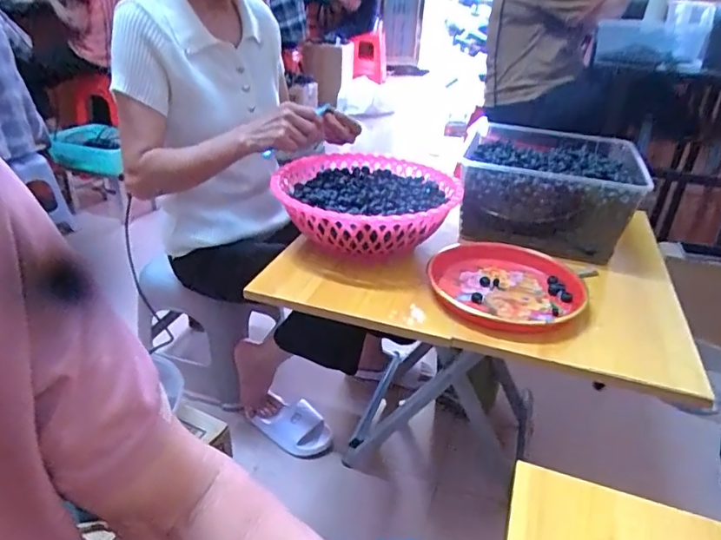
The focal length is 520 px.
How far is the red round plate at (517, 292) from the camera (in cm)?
75.3
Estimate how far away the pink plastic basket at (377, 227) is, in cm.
86.0
